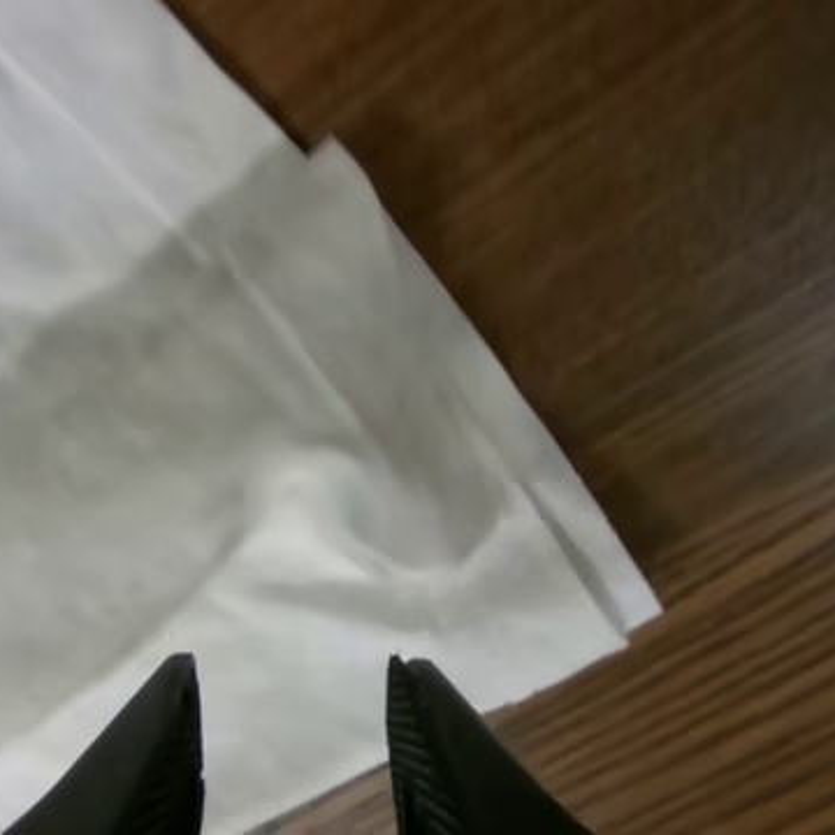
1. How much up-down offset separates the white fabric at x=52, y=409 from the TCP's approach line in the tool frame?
Up 1.2 cm
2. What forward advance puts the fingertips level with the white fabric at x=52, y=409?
5.9 cm
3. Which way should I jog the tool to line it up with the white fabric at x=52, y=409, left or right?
Left
